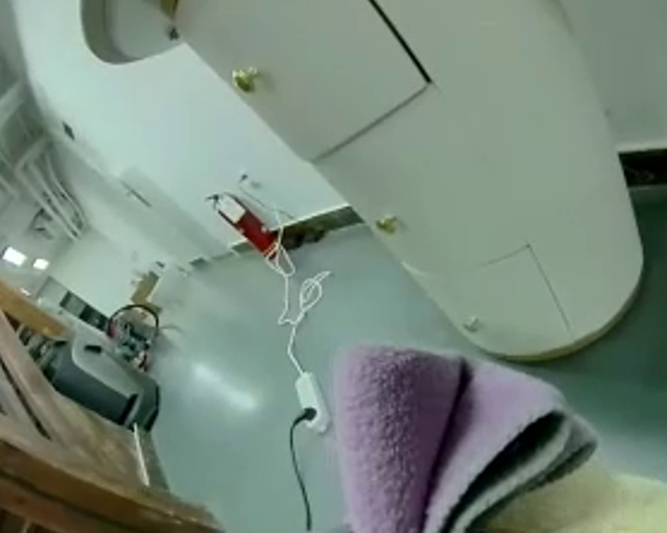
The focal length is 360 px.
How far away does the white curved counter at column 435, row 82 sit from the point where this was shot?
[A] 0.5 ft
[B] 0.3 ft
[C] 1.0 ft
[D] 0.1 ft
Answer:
C
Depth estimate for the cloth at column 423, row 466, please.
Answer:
0.2 ft
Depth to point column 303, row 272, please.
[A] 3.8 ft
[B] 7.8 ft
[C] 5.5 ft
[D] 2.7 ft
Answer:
C
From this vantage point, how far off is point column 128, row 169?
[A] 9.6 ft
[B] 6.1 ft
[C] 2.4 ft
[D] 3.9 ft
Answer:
A
